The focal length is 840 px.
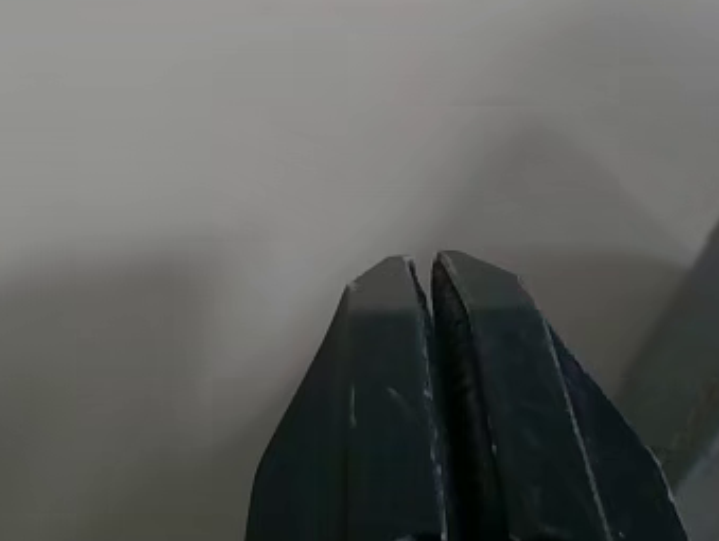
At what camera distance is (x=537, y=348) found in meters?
0.07

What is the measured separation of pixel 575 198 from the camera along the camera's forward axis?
0.16m

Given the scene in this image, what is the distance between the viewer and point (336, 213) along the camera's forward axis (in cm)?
13.9

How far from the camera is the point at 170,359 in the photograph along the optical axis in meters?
0.12

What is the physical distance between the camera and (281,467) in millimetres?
68

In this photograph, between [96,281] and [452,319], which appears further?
[96,281]

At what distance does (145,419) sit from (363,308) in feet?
0.17

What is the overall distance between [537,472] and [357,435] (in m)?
0.01

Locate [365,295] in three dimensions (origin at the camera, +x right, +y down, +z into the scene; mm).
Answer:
(1, 2, 83)

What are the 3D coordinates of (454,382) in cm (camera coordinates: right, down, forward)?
(0.8, 0.9, 7.2)

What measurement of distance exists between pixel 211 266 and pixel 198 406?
21 millimetres

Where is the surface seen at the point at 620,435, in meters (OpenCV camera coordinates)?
(0.021, 0.013, 0.068)

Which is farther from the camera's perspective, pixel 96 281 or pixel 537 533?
pixel 96 281

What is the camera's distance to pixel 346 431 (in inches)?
2.60

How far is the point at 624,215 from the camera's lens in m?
0.16

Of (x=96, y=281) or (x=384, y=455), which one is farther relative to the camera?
(x=96, y=281)

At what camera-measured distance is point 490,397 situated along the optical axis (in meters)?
0.07

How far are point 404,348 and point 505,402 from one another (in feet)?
0.04

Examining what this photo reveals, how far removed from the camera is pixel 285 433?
71 mm

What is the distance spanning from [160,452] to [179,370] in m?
0.01

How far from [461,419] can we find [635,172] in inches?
4.30
